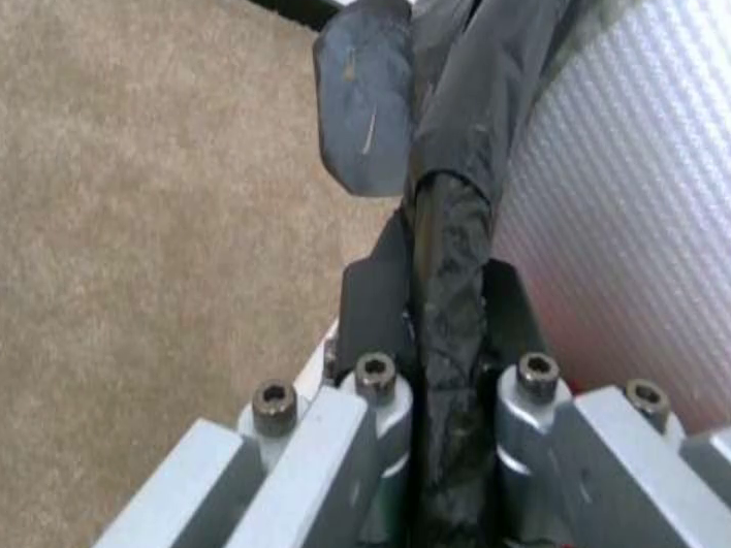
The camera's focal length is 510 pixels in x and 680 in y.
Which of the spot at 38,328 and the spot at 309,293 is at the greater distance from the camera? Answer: The spot at 309,293
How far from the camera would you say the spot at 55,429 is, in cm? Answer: 46.1cm
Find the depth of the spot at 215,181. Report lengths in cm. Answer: 63.3cm
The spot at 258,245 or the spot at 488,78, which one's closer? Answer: The spot at 488,78
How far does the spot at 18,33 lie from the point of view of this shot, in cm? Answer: 59.4cm
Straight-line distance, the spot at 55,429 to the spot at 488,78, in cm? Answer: 48.5cm
